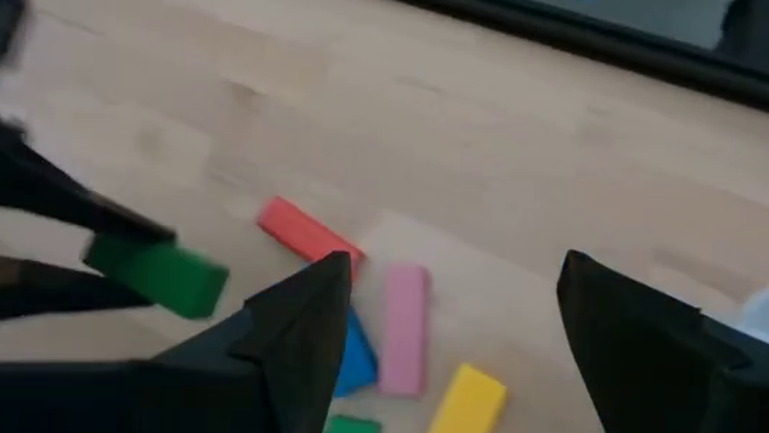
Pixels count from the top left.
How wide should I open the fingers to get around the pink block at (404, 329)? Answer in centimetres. 2.6 cm.
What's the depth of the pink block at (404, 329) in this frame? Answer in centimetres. 27.9 cm.
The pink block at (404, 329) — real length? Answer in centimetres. 7.5 cm.
